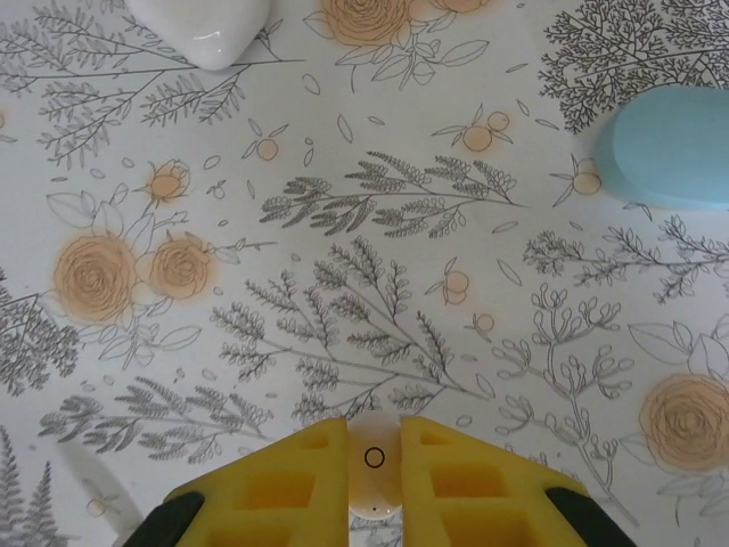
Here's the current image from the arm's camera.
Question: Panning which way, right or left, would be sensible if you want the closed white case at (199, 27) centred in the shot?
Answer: Left

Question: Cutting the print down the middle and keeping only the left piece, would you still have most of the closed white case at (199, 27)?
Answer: Yes

